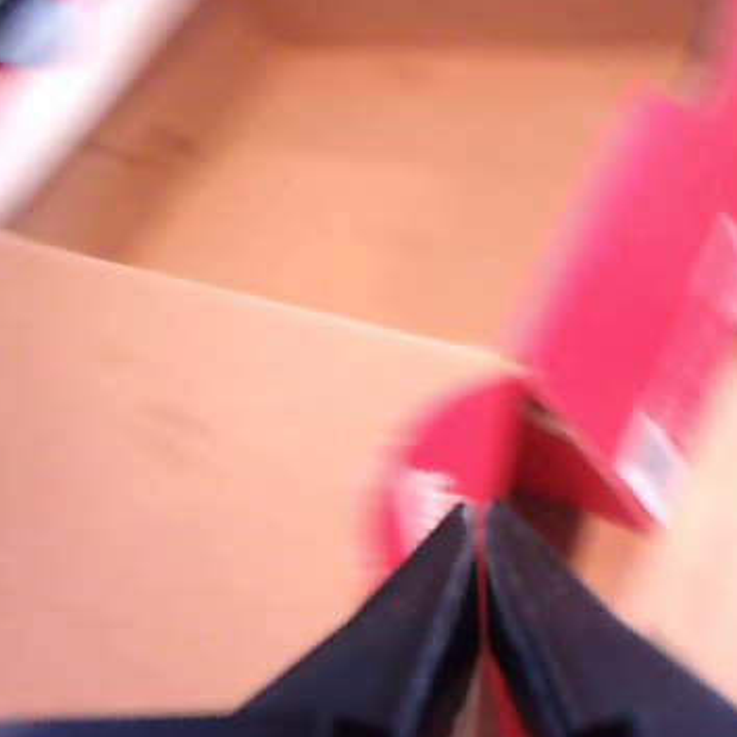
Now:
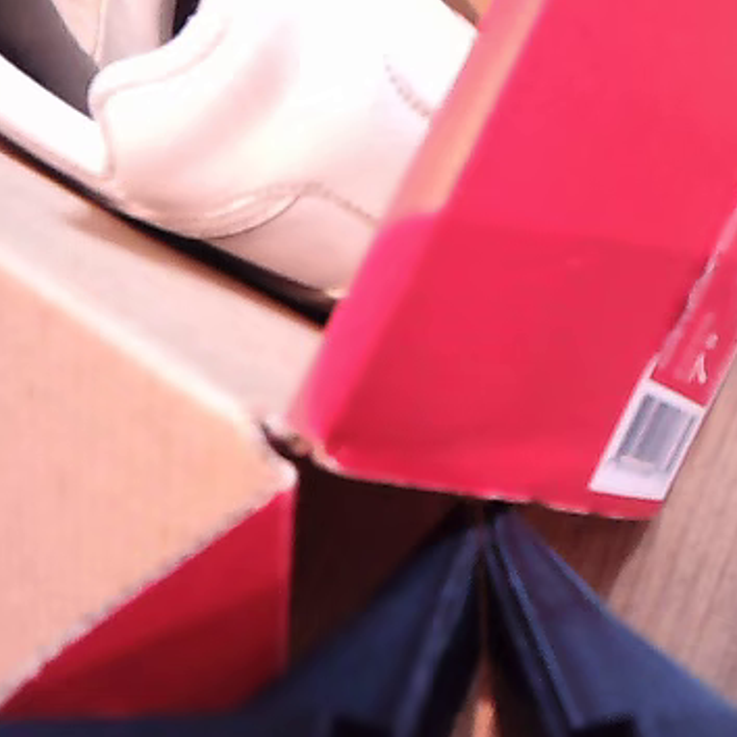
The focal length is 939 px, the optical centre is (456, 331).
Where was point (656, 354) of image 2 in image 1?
[644, 384]
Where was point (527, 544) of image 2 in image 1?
on the gripper
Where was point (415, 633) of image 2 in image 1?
on the gripper
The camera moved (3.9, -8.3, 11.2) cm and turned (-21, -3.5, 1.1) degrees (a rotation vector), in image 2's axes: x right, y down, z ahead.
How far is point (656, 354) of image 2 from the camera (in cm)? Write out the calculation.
Match in image 1: (644, 384)
Lens distortion: small
Corrected for the turn = (644, 384) rotated by (21, 3.5, -1.1) degrees = (714, 24)
Disparity in y = 24 − 354 = -330 px
Pixels from centre = 24 − 331 = -307 px
Depth = (focal length × move down − pixels from centre × move ahead) ÷ disparity = (939 × (-8.3) − (-307) × 11.2) ÷ (-330) = (-7793.7 − (-3438.4)) ÷ (-330) = -4355.3 ÷ (-330) = 13.2 cm
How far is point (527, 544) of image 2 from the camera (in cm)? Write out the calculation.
Match in image 1: it moves with the camera, so can't triangulate
Depth ≈ 11.5 cm
